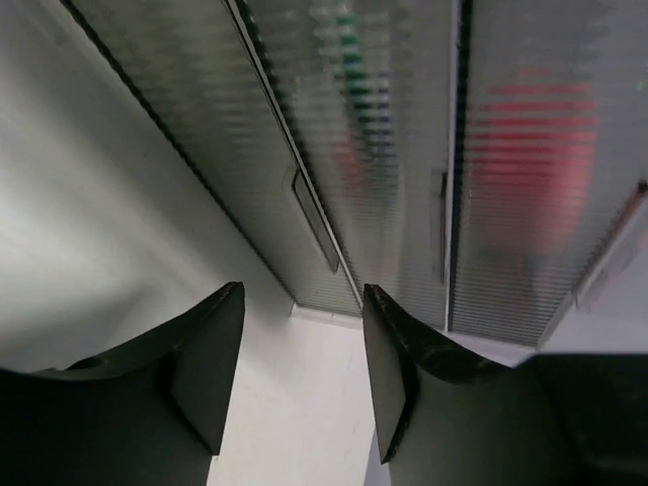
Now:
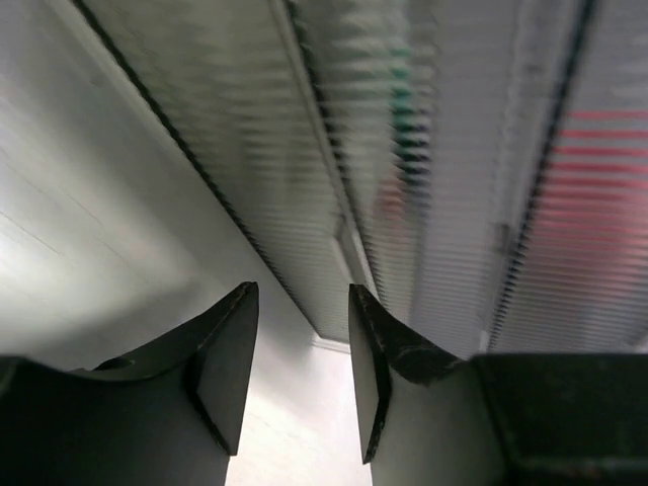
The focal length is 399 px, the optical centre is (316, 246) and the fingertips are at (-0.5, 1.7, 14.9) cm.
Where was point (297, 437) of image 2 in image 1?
[277, 401]
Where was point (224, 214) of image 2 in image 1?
[191, 176]
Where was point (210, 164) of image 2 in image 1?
[173, 123]
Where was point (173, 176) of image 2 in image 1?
[140, 139]
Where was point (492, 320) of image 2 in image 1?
[450, 272]
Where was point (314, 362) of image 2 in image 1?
[293, 333]
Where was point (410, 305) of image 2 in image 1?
[374, 267]
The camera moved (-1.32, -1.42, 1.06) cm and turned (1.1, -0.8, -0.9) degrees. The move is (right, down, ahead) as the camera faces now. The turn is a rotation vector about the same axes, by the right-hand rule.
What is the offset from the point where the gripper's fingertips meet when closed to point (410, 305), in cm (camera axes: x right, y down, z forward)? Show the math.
Same point in image 1: (374, 267)
Lens distortion: small
Corrected for the turn = (374, 267) rotated by (-1.1, 0.8, 0.9) degrees = (379, 276)
Disparity in x = 379 - 410 = -31 px
Pixels from centre = 379 - 316 = 63 px
Depth = (focal length * move right - pixels from centre * move ahead) / disparity = (399 * (-1.32) - 63 * 1.06) / (-31) = (-526.68 - 66.78) / (-31) = -593.46 / (-31) = 19.1 cm
Right of the camera = (x - centre x) * depth / focal length = (410 - 316) * 19.1 / 399 = 4.5 cm
Down from the camera = (y - centre y) * depth / focal length = (305 - 246) * 19.1 / 399 = 2.8 cm
From the fingertips = (right, down, depth) - fingertips = (4.5, 2.8, 19.1) - (-0.5, 1.7, 14.9) = (5.0, 1.1, 4.2) cm
Would closing now pinch that exact spot? no
